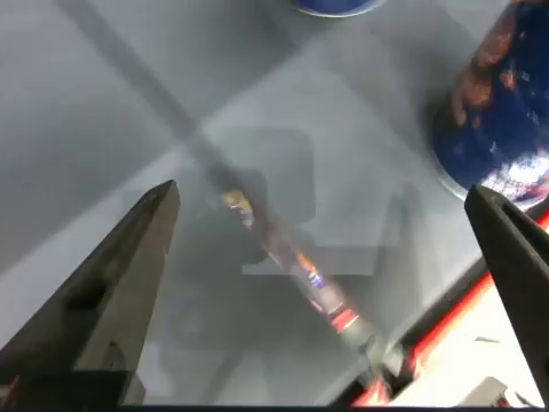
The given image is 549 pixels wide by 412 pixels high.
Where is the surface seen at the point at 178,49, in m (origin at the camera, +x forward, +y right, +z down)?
(0.227, -0.056, -0.092)

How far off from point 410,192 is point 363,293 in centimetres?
5.6

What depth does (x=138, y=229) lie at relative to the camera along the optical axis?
0.348ft

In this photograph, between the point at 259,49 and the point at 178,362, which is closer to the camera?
the point at 178,362

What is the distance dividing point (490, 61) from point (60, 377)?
0.508 ft

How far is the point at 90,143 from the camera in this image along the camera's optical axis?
211mm

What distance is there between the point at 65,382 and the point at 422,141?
0.601 ft

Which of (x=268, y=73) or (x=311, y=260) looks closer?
(x=311, y=260)

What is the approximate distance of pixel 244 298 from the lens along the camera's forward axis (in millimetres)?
177

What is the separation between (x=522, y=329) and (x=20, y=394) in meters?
0.111

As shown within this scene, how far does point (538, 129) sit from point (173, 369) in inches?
6.77

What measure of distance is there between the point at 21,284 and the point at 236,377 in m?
0.114

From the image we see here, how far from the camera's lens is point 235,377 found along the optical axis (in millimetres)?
165

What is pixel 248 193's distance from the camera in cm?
19.4

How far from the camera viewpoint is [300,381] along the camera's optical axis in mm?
162

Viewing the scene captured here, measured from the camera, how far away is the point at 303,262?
179 mm

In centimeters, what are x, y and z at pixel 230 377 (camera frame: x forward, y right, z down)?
(16.5, -1.9, 7.5)

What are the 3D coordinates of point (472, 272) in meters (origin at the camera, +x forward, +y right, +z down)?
(0.171, 0.093, 0.031)

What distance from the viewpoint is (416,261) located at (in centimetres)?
17.4

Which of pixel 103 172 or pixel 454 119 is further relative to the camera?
pixel 103 172

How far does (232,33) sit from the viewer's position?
228 millimetres
